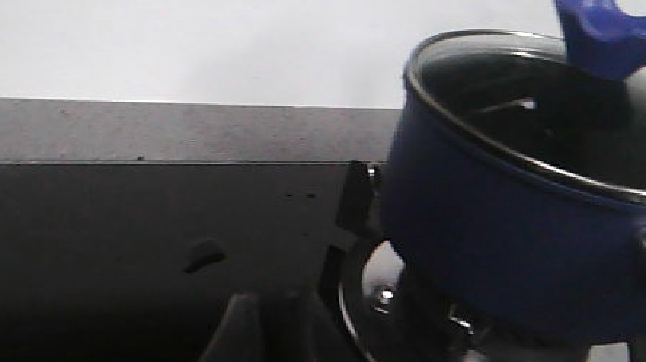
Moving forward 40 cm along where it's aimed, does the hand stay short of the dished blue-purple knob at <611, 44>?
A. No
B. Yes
A. No
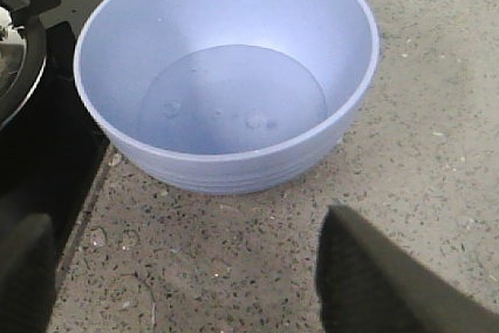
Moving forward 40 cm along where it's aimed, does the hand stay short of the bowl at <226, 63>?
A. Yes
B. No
B. No
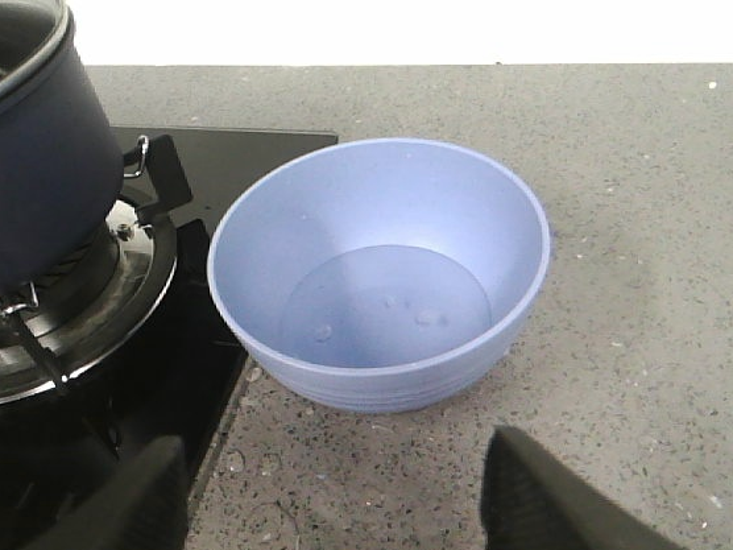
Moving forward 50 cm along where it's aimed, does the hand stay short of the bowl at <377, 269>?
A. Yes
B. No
B. No
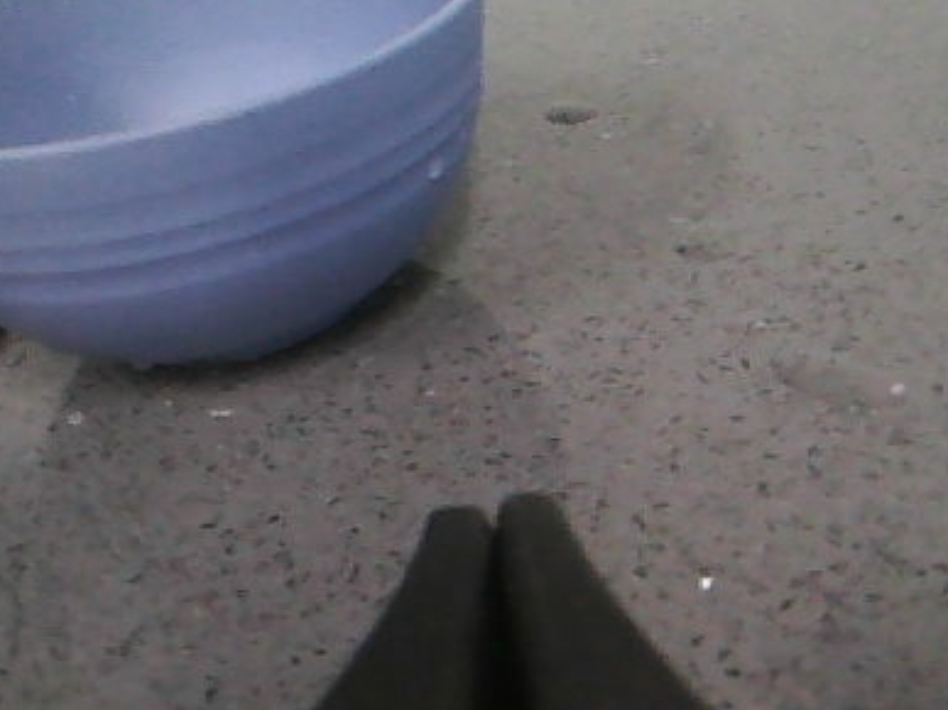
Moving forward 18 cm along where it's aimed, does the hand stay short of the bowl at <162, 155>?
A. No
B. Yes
A. No
